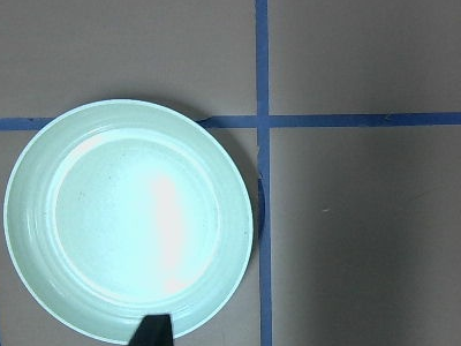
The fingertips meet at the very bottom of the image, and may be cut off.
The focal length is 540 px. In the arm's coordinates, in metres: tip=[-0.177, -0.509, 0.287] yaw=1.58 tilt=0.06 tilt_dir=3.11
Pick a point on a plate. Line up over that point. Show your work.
Plate: at (128, 211)
Spot straight below the gripper: (316, 193)
Offset right in the image ≈ -0.153 m
Offset up in the image ≈ -0.013 m
Image right, in the arm's axes = (cos(yaw), sin(yaw)) = (cos(1.58), sin(1.58)) = (-0.009, 1.000)
Image up, in the arm's axes = (-sin(yaw), cos(yaw)) = (-1.000, -0.009)
Move = offset right · image right + offset up · image up = -0.153 · (-0.009, 1.000) + (-0.013) · (-1.000, -0.009) = (0.014, -0.153) m
New position = tip + move = (-0.177, -0.509) + (0.014, -0.153) = (-0.163, -0.662) m
Distance to move = √(0.014² + (-0.153)²) = 0.154 m
Lined up before moving (within 0.02 m)? 0.154 ≥ 0.02, so no
